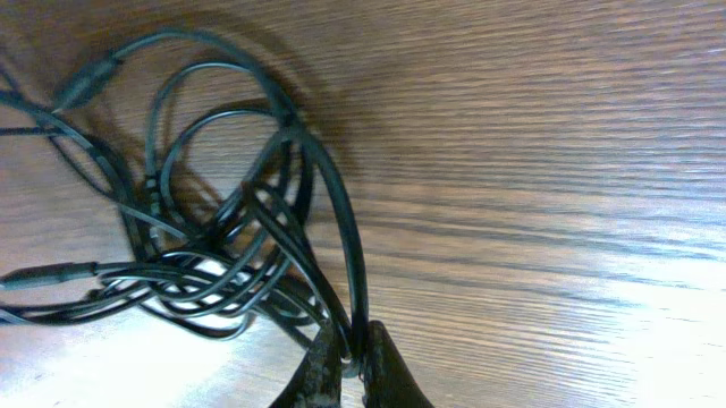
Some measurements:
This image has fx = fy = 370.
(1) the depth at point (504,127)? Give it in centimetres. Roughly is fine. Number only.
Solution: 11
(2) the depth at point (423,223)? Give it in centimetres. Roughly is fine. Number only.
Solution: 13
(3) the depth at point (169,214)? Give it in centimetres. Roughly is fine. Number only.
Solution: 17
(4) the depth at point (94,246)? Give it in centimetres. Roughly is fine. Number only.
Solution: 21
